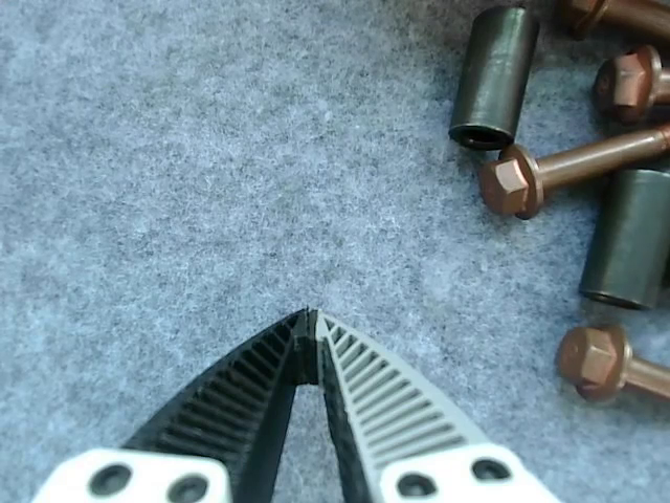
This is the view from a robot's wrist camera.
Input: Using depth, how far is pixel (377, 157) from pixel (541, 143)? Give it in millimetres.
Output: 43 millimeters
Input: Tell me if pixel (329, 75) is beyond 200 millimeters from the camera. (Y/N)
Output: N
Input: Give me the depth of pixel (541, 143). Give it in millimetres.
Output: 126 millimeters
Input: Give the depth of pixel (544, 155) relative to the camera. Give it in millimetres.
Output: 126 millimeters
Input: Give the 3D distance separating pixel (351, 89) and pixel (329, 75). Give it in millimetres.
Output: 7 millimeters
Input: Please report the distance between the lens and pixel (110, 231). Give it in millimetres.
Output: 127 millimeters
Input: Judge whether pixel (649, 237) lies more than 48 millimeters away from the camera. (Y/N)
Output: Y
